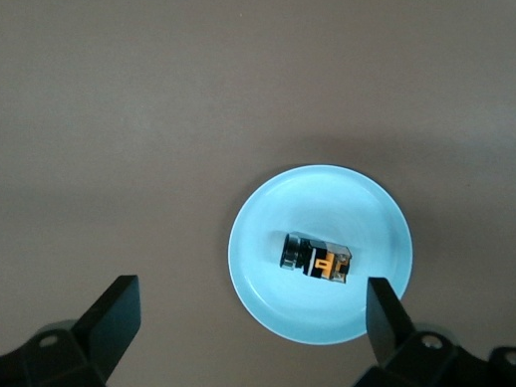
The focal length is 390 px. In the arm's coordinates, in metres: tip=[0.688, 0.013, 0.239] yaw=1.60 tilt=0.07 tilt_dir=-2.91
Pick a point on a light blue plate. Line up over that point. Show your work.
Light blue plate: at (324, 202)
Spot straight below the gripper: (271, 209)
Gap right in the picture ≈ 0.055 m
Gap up in the picture ≈ 0.006 m
Picture right, in the arm's axes = (cos(yaw), sin(yaw)) = (cos(1.60), sin(1.60)) = (-0.029, 1.000)
Picture up, in the arm's axes = (-sin(yaw), cos(yaw)) = (-1.000, -0.029)
Move = gap right × picture right + gap up × picture up = 0.055 × (-0.029, 1.000) + 0.006 × (-1.000, -0.029) = (-0.008, 0.055) m
Target = tip + move = (0.688, 0.013) + (-0.008, 0.055) = (0.680, 0.068) m
Distance to move = √((-0.008)² + 0.055²) = 0.056 m
Already lined up (within 0.02 m)? 0.056 ≥ 0.02, so no
